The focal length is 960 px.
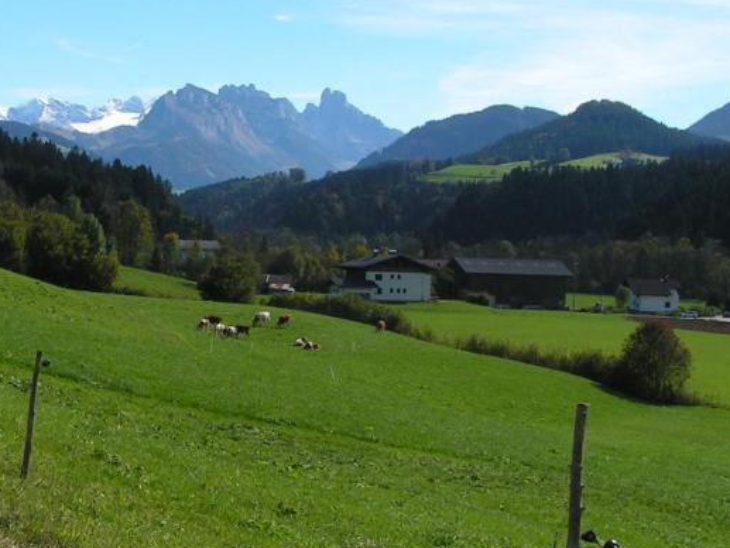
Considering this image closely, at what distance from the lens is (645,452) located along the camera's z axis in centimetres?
4598

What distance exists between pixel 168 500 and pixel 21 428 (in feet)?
14.4

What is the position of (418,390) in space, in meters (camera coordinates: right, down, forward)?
(2.93, 6.67, 56.87)

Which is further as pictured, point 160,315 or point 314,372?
point 160,315

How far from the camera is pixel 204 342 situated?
62.8 m

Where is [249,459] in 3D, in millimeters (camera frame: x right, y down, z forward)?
(-3099, 4901, 25566)

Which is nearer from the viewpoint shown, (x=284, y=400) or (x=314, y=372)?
(x=284, y=400)

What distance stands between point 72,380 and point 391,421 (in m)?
13.5

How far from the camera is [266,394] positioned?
134ft

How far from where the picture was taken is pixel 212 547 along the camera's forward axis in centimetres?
1291

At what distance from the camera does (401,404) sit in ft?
156

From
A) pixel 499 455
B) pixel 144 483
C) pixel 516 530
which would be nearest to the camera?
pixel 144 483

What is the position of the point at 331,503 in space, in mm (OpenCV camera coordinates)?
(-769, 4806, 20666)

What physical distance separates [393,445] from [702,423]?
36317 millimetres

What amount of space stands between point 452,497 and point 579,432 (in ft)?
62.3

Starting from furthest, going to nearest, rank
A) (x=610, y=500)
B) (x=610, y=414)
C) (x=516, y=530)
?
1. (x=610, y=414)
2. (x=610, y=500)
3. (x=516, y=530)

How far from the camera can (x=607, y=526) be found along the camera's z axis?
82.7 ft

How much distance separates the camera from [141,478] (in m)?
17.5

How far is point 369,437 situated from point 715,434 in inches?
1228

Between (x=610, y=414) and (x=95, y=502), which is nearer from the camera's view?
(x=95, y=502)

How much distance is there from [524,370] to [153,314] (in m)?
28.8

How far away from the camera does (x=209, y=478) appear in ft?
65.4

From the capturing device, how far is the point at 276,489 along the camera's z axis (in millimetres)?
20732
